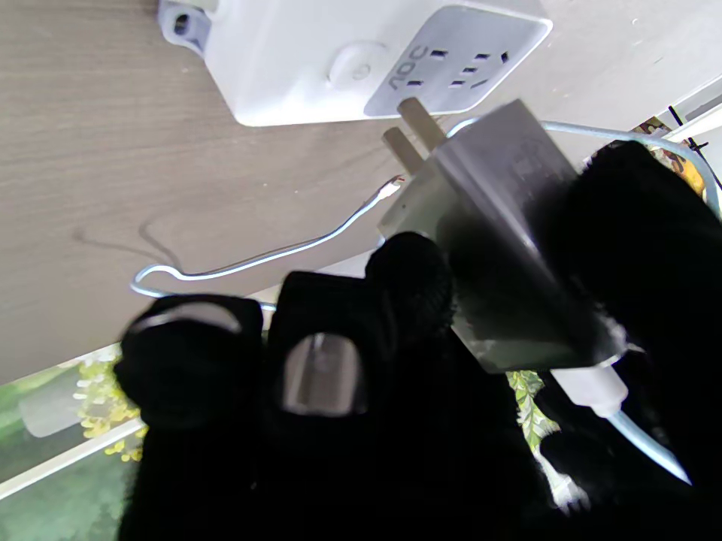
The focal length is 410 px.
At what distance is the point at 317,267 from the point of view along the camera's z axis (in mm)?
521

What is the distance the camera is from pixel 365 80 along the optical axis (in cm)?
12.2

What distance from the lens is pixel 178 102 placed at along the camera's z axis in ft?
0.443

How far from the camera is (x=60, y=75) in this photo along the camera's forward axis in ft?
0.345

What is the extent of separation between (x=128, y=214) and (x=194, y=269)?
4.78 inches

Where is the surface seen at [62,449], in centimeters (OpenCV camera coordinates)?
(-29.0, 17.4, 39.6)

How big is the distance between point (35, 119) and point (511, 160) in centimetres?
12.8

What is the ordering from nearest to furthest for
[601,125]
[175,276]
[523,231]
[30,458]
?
[523,231] < [175,276] < [30,458] < [601,125]

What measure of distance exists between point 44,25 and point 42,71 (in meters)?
0.014

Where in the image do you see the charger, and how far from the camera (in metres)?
(510,226), 0.086 metres

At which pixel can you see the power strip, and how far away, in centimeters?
(352, 55), 10.9 centimeters

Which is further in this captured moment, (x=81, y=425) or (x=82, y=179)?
(x=81, y=425)

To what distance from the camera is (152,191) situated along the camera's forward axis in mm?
178

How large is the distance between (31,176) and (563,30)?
9.89 inches

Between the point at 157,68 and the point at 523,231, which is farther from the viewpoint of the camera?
the point at 157,68

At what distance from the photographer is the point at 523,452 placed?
10.1 cm

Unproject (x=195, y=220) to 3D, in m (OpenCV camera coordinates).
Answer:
(-0.092, -0.028, 0.227)

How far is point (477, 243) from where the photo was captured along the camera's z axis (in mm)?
91

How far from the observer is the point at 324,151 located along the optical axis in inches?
8.72
